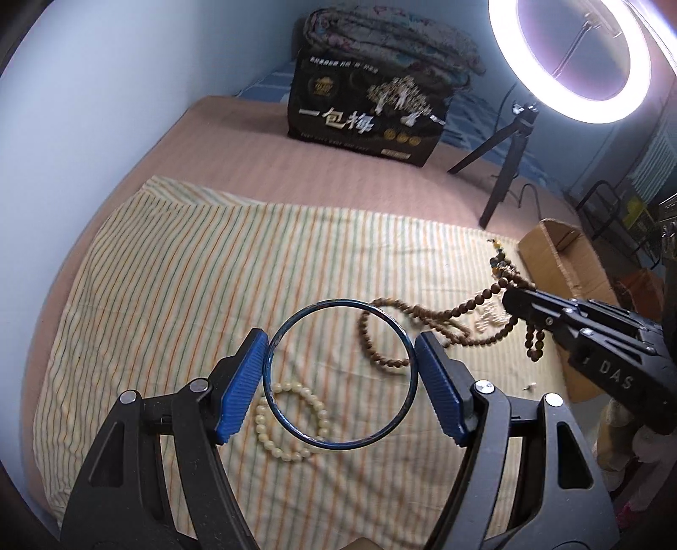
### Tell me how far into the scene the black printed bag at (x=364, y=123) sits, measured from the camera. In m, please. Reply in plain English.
The z-distance from the camera to the black printed bag at (x=364, y=123) is 0.35 m.

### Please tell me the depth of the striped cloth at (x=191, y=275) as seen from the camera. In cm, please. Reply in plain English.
Looking through the camera, the striped cloth at (x=191, y=275) is about 21 cm away.

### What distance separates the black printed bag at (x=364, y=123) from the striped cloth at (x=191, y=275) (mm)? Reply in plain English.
The estimated distance from the striped cloth at (x=191, y=275) to the black printed bag at (x=364, y=123) is 312 mm.

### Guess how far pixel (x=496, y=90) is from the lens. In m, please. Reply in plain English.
The camera sees pixel (x=496, y=90) at a depth of 1.10 m.

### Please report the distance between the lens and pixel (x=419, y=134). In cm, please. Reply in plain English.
In camera coordinates, pixel (x=419, y=134) has a depth of 35 cm.

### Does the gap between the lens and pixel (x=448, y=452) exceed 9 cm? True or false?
True.

